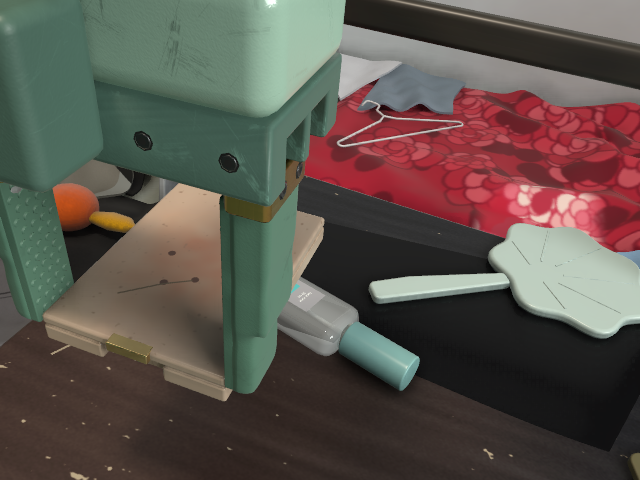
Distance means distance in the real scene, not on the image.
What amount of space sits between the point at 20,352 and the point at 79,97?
264 millimetres

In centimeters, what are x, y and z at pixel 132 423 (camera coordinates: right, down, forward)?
(-9.6, 9.4, 30.9)

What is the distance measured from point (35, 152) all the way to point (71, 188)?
3.221ft

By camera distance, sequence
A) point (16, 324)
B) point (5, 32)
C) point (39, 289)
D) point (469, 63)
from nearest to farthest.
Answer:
point (5, 32), point (39, 289), point (16, 324), point (469, 63)

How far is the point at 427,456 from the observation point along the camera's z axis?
30.9cm

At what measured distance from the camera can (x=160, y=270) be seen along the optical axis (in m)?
0.23

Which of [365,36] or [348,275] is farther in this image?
[365,36]

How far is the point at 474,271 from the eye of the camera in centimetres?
43.2

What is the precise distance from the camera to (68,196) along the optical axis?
1.00 m

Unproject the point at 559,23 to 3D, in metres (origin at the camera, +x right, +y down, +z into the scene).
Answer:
(0.504, -0.455, 1.265)

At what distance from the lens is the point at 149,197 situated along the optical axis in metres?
1.27

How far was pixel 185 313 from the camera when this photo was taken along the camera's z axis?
0.22 meters

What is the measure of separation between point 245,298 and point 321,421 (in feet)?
0.57

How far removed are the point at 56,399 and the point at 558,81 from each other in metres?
1.29

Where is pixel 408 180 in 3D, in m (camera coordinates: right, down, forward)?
(0.149, -0.100, 1.013)

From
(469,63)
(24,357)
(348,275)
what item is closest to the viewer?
(24,357)

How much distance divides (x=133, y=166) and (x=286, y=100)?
40mm

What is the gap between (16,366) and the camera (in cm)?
33.1

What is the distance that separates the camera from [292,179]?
0.15 m

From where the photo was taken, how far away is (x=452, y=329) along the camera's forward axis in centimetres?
38.4

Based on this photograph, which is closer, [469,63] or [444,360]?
[444,360]

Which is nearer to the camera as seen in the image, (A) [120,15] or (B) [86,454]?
(A) [120,15]

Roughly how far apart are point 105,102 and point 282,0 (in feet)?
0.15
